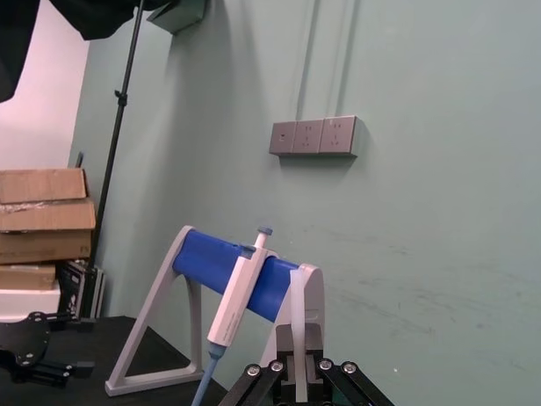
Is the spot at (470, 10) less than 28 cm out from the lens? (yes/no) No.
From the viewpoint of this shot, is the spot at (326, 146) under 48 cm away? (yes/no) No.
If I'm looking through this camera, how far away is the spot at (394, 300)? 68.7 cm.
